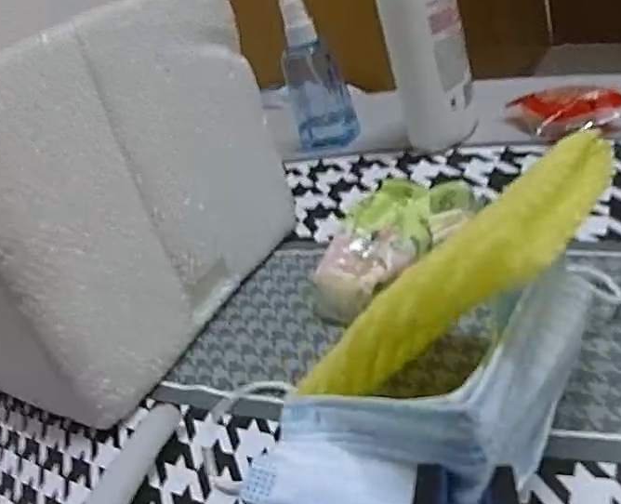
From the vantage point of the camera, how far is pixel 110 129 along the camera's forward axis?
0.234m

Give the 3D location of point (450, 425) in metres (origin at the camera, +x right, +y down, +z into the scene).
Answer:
(0.029, 0.037, 0.115)

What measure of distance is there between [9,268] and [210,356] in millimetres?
107

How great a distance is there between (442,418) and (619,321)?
4.56 inches

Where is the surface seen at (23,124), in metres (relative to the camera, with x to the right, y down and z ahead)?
(-0.114, -0.052, 0.198)

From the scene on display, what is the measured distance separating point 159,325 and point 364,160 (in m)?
0.210

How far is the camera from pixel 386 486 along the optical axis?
0.430 ft

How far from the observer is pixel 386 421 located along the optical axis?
0.127 meters

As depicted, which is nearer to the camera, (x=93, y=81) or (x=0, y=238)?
(x=0, y=238)

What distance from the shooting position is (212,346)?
272mm

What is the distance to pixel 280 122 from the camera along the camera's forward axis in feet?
1.904

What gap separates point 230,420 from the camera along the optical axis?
0.727 feet

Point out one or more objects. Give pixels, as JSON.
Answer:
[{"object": "yellow foam net", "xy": [463, 270]}]

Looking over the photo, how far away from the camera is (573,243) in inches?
9.64

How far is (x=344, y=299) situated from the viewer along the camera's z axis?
0.781 ft

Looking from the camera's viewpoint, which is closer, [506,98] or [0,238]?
[0,238]

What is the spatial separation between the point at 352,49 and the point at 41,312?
1.406m

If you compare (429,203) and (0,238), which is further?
(429,203)
